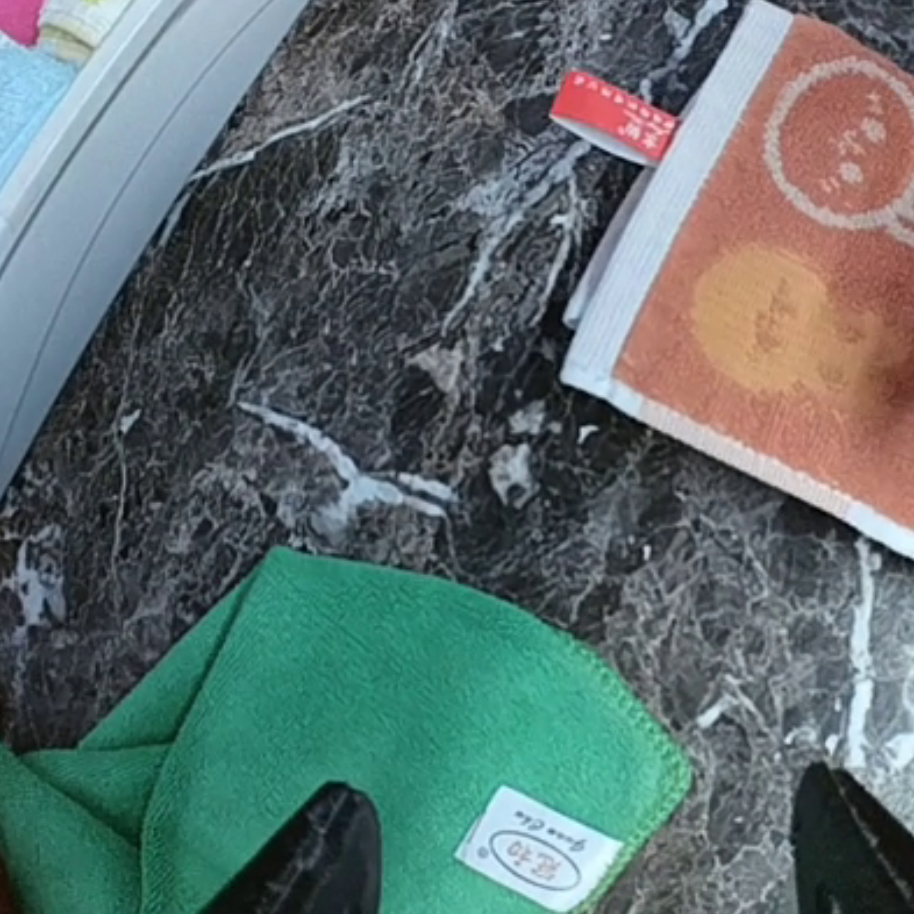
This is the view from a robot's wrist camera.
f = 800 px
A vertical line starts at the photo's centre and slides sideways. To reach a side edge without ever crossing the red tag @ (605, 115), which way should it slide, right or left?
Options: left | right
Answer: left
Suppose the orange towel @ (833, 240) and a cup placed at the exact middle of the image trade positions. Which way does the cup travel, left or right?
Options: right | left
Answer: right
